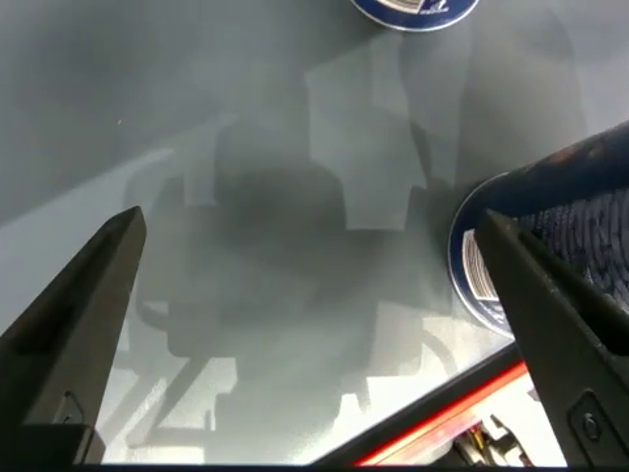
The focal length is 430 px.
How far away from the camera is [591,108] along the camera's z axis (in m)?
0.187

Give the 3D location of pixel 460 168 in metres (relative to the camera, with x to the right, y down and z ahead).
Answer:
(0.059, -0.027, 0.179)

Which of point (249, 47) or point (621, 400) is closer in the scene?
point (621, 400)

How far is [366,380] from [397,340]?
0.019 m

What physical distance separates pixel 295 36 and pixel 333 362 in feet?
0.439

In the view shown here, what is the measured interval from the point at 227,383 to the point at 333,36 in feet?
0.482

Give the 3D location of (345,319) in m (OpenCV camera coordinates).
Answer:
(0.012, 0.032, 0.166)

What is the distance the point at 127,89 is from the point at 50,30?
0.140 ft

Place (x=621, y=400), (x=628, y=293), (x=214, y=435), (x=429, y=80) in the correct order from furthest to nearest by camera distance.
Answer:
(x=429, y=80), (x=214, y=435), (x=628, y=293), (x=621, y=400)

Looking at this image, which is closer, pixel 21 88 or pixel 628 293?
pixel 628 293

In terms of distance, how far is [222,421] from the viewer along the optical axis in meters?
0.156

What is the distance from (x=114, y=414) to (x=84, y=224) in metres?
0.073

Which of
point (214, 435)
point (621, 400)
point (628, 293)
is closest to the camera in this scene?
point (621, 400)

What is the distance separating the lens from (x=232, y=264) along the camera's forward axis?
16.5 cm

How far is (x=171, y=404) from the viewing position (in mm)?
155

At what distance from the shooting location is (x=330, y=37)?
0.182m

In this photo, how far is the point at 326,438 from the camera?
0.519ft

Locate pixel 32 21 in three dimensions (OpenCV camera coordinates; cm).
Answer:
(-11.8, -9.0, 17.2)

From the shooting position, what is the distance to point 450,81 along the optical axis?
184mm

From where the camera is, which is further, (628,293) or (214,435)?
(214,435)

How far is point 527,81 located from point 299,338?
0.142 m

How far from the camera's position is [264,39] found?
0.180m

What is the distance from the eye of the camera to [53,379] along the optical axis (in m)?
0.071
